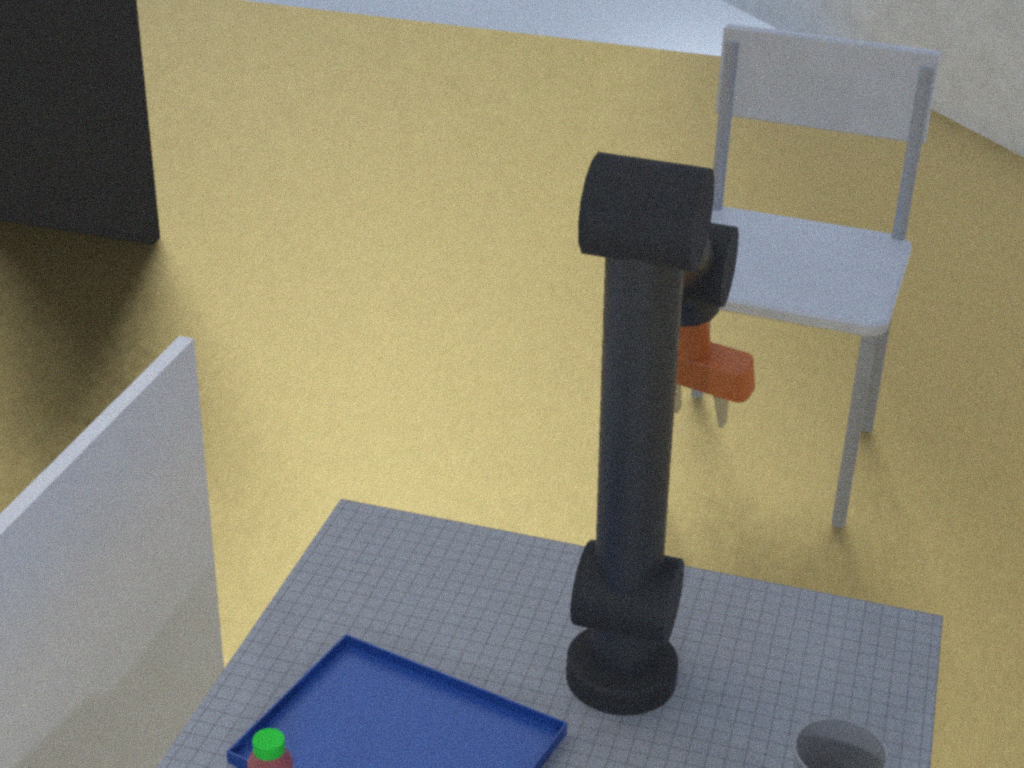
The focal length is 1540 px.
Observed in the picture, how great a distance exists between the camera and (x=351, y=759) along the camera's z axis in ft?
5.143

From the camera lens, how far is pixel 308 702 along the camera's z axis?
163.8cm

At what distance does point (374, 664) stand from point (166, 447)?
41.5 centimetres

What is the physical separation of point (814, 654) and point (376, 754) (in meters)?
0.508

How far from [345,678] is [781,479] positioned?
1.698m

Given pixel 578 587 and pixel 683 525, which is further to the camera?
pixel 683 525

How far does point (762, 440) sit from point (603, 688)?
176.8cm

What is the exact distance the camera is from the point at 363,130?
15.789ft

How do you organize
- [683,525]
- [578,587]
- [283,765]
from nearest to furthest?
[283,765], [578,587], [683,525]

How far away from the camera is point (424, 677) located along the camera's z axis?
1.677 metres

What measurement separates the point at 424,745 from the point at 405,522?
0.397 meters

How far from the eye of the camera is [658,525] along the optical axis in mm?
1537

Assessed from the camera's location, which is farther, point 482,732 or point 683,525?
point 683,525

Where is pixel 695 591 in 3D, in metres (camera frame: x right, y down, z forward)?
(0.217, 0.245, 1.823)

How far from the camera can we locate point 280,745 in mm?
1455

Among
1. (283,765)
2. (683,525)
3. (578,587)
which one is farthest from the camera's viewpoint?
(683,525)

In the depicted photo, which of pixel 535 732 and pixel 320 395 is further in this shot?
pixel 320 395

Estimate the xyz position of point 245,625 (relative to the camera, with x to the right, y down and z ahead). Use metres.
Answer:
(-0.476, 0.431, 2.753)

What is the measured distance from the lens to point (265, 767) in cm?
145.7

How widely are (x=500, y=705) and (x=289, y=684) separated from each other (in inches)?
9.07

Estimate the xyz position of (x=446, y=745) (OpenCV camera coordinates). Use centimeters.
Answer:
(-6.7, 37.2, 158.8)

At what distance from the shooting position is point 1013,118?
15.635 feet

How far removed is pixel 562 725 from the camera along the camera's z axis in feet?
5.268
